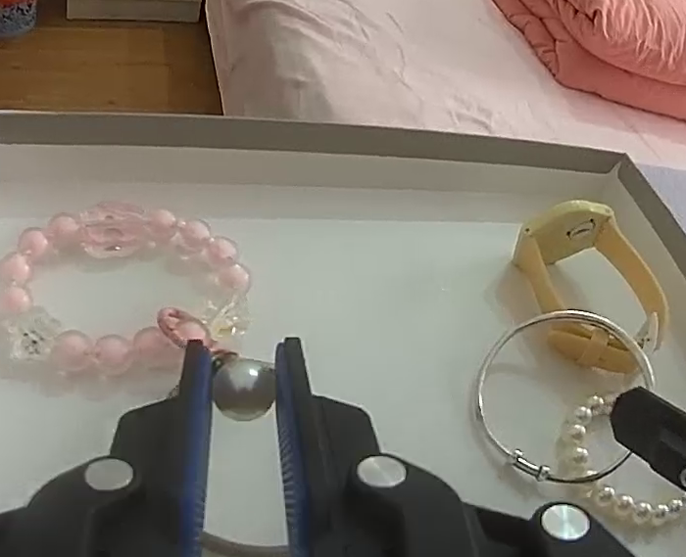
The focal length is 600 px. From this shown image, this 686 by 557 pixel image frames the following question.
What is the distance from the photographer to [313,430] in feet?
0.288

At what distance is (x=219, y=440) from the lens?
180mm

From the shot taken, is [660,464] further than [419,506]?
Yes

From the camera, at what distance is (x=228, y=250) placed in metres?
0.216

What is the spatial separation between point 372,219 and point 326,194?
0.023 meters

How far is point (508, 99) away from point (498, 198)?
0.827 metres

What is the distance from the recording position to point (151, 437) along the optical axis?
84mm

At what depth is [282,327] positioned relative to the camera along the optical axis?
0.214 metres

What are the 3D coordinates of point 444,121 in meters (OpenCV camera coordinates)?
(0.165, -0.242, 0.920)

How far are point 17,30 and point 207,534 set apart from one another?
176.1 centimetres

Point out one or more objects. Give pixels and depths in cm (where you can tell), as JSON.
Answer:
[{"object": "thin silver bangle", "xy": [479, 420]}, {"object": "yellow watch", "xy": [590, 277], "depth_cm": 28.1}, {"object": "white pearl bracelet", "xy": [639, 509]}, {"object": "shallow white tray", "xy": [304, 136], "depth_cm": 25.0}, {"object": "pink bead bracelet", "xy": [120, 288]}]

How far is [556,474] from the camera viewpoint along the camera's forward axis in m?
0.205

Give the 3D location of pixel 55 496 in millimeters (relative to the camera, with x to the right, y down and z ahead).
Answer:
(-35, 28, 66)

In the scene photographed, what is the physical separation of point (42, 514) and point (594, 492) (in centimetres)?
19.3

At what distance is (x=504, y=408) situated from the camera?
21.8 centimetres

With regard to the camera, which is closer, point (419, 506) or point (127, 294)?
point (419, 506)

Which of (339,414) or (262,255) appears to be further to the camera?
(262,255)

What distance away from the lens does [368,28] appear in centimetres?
107.3
